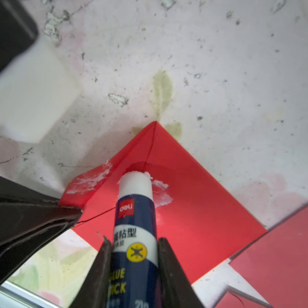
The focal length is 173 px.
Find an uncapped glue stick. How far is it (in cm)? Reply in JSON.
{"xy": [135, 214], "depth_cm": 9.5}
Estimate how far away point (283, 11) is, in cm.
9.9
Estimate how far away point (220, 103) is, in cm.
11.4
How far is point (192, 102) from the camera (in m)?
0.116
